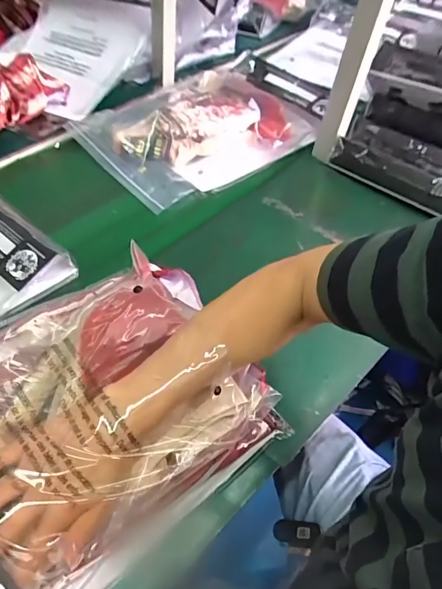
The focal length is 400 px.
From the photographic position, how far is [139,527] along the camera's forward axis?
1.139ft

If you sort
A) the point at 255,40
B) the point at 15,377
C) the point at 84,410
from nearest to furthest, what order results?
the point at 84,410, the point at 15,377, the point at 255,40

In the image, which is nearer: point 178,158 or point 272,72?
point 178,158

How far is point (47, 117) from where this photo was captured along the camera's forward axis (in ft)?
2.959

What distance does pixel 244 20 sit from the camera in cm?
124.8

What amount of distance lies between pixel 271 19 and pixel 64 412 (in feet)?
4.419

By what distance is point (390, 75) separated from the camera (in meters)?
0.817

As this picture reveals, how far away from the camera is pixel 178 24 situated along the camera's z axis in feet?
3.619

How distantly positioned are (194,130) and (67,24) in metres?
0.490

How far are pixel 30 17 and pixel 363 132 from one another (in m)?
1.183

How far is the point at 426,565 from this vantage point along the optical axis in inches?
7.62

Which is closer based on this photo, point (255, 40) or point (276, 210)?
point (276, 210)

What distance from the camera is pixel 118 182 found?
79.3cm

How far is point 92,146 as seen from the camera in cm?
83.2

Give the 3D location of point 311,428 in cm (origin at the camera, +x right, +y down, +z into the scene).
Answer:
(10.7, 16.6, 47.5)

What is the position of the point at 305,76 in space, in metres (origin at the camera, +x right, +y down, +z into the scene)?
(0.186, -0.487, 1.141)

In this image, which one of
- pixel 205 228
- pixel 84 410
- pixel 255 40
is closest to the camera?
pixel 84 410

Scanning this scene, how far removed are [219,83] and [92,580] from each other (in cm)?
94.9

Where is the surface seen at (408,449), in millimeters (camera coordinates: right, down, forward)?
(127, 110, 274)

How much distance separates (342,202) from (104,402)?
1.974ft

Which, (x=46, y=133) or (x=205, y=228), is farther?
(x=46, y=133)

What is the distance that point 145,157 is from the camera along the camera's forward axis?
0.833 metres

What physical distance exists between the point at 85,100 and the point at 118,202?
0.340 m
